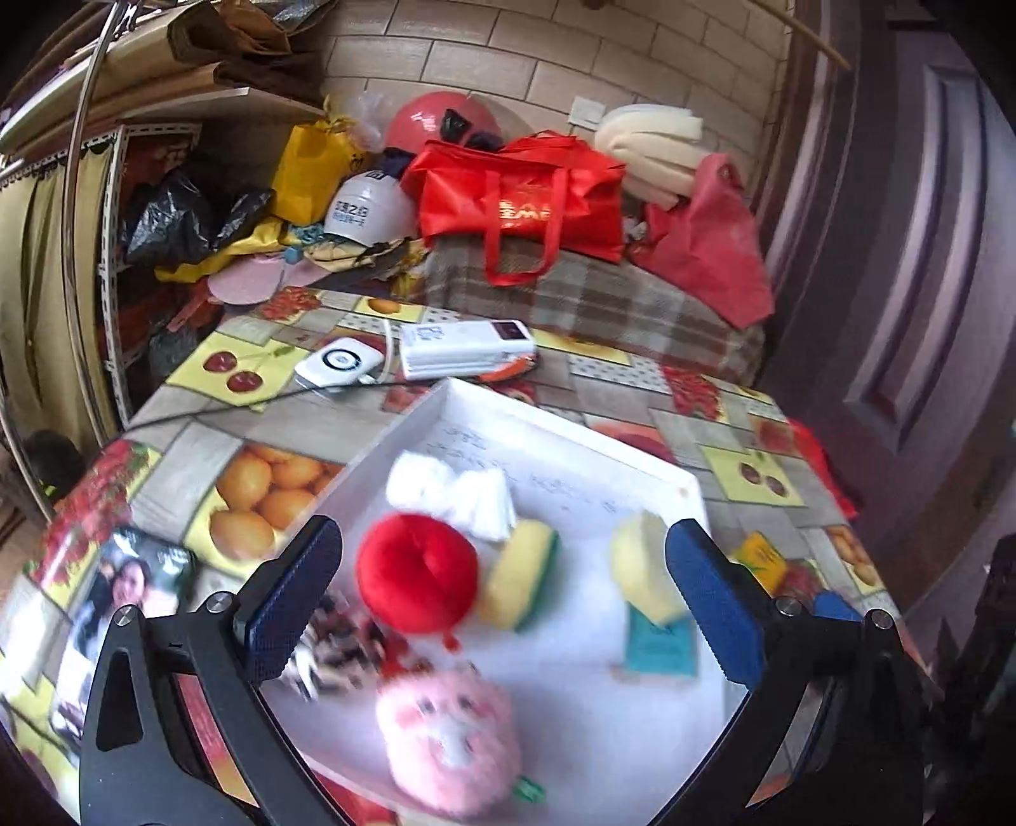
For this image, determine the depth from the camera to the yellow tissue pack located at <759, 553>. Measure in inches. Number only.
10.5
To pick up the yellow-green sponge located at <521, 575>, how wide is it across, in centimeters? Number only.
2.8
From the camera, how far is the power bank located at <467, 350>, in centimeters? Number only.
40.7
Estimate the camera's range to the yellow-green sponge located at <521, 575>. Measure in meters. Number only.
0.191
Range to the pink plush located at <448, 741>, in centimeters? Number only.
11.2
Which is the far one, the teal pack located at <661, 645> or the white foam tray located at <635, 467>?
white foam tray
